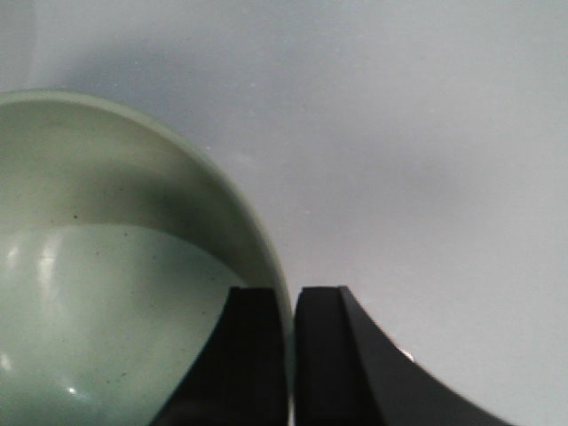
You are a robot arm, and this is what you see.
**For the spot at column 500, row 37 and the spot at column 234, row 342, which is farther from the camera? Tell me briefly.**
The spot at column 500, row 37, it's more distant.

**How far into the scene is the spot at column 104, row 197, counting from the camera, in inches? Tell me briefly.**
6.0 in or so.

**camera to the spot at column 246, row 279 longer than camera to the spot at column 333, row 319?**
yes

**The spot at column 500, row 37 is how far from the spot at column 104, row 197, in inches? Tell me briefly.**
Roughly 6.7 in in a straight line.

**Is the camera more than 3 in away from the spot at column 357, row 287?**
yes

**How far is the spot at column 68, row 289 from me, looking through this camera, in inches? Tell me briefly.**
Around 6.2 in.

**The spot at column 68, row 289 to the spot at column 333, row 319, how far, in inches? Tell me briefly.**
4.1 in or so.

